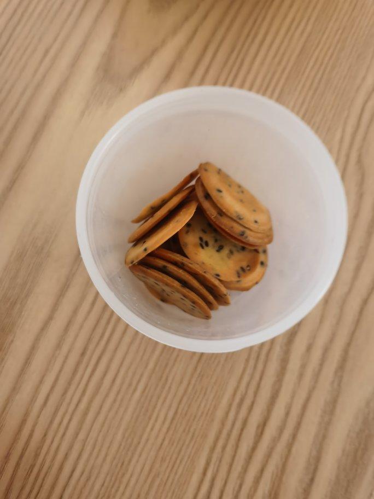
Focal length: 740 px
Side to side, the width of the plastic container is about 4.9 in.
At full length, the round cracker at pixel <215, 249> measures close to 1.5 in.
